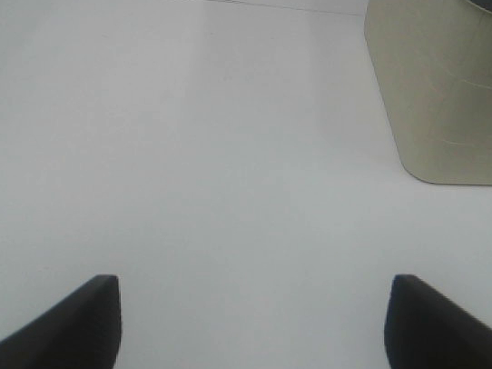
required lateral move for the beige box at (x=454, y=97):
right
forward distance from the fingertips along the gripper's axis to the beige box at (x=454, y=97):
28.1 centimetres
